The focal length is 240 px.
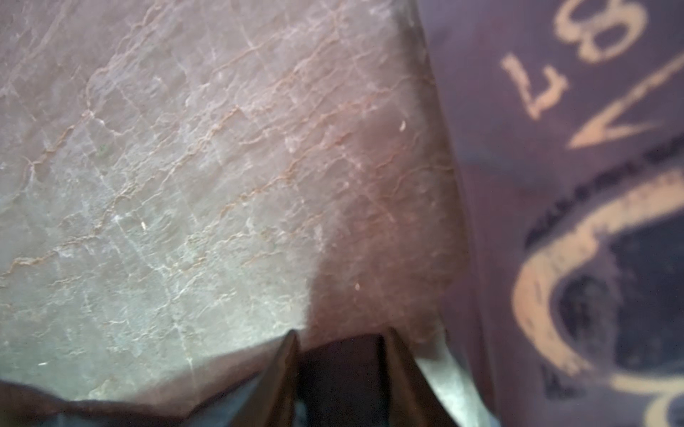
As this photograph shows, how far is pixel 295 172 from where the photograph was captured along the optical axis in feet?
0.336

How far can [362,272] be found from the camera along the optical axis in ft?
0.323

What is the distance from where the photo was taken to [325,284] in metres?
0.102

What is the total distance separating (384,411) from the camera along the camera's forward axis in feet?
0.316

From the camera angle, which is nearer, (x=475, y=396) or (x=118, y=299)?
(x=475, y=396)

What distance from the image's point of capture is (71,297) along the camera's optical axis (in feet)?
0.442

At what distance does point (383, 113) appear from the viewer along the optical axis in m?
0.094

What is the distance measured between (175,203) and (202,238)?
0.070ft

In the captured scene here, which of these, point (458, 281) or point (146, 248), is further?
point (146, 248)

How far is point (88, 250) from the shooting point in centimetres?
13.0

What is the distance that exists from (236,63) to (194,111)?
0.029m

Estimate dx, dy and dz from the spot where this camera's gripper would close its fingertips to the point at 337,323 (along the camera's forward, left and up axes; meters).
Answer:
(0.007, -0.001, 0.005)

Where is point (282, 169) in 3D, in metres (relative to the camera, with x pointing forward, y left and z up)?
(0.104, 0.024, 0.016)

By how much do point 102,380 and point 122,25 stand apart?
0.581ft

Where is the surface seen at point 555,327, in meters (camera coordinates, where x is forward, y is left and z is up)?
(0.056, -0.051, -0.026)

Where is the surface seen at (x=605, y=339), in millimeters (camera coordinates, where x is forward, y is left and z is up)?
(54, -60, -27)

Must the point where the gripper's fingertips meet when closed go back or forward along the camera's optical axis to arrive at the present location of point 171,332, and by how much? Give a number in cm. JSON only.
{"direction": "forward", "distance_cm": 2.7}

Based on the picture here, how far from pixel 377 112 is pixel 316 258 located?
6.1 cm

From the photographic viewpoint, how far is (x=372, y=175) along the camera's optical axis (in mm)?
96

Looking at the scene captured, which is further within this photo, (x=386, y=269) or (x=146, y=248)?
(x=146, y=248)

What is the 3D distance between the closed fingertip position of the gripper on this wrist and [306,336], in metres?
0.016

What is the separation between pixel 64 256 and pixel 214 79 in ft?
0.424

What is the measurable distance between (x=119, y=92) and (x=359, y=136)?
12.5cm

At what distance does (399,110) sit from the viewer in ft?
0.303

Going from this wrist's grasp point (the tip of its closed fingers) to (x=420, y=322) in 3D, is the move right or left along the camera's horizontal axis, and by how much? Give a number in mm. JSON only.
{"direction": "right", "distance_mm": 34}
